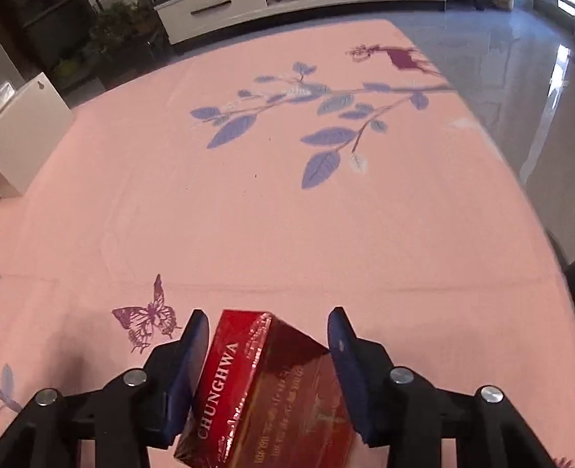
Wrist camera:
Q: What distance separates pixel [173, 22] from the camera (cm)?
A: roughly 140.1 cm
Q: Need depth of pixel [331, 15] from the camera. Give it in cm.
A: roughly 145.6 cm
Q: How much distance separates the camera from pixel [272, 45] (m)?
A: roughly 0.399 m
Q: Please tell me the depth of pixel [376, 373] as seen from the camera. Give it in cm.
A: roughly 8.1 cm
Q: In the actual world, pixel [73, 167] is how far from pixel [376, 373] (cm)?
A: roughly 42.4 cm
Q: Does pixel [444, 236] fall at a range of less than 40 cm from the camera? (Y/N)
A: Y
